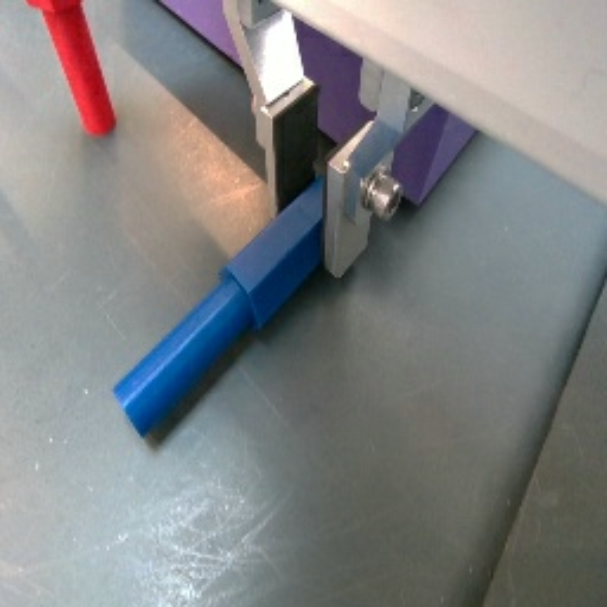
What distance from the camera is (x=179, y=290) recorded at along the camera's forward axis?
0.475ft

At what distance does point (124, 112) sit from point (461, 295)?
174mm

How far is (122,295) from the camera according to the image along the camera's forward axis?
142mm

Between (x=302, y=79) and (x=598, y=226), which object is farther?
(x=598, y=226)

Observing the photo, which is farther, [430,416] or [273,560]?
[430,416]

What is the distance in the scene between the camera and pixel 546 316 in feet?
0.49

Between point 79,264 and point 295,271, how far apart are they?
0.283ft

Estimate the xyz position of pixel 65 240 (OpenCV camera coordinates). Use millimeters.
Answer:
(-95, -19, 151)

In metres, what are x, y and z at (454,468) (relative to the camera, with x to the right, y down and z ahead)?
(0.052, 0.041, 0.123)

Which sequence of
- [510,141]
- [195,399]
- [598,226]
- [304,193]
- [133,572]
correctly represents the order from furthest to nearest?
[598,226] > [304,193] > [195,399] > [133,572] > [510,141]

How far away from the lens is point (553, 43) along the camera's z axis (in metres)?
0.05

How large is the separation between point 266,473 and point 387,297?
0.07m

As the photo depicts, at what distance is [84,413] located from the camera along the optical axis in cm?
12.2

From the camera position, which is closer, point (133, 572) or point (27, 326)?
point (133, 572)

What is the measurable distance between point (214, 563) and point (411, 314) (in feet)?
0.32

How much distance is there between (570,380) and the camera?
0.13m

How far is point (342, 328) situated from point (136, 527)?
85mm

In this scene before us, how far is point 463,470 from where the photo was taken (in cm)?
12.3

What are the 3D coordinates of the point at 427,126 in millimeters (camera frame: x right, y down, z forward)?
(50, -51, 141)

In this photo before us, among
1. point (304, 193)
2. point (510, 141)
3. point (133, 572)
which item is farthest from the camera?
point (304, 193)

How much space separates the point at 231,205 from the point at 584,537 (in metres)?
0.15

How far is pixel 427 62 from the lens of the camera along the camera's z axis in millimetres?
68

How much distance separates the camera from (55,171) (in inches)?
6.57
